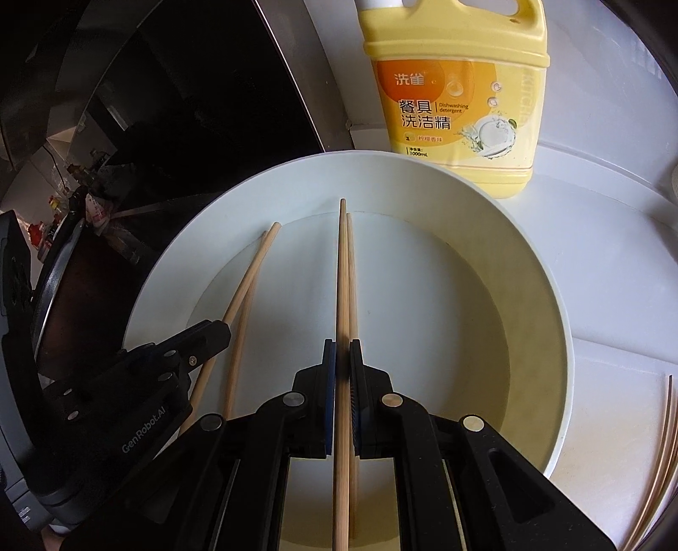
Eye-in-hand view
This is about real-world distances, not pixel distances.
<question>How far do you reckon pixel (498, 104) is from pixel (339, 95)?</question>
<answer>About 18.4 cm, straight-line.</answer>
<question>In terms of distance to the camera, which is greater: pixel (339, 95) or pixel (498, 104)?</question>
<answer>Pixel (339, 95) is farther.</answer>
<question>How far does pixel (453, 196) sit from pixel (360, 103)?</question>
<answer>Approximately 19.2 cm.</answer>
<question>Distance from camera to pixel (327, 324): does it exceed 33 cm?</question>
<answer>No</answer>
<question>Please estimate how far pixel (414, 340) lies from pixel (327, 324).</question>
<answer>6.0 cm</answer>
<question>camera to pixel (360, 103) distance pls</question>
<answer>Roughly 24.5 cm.</answer>
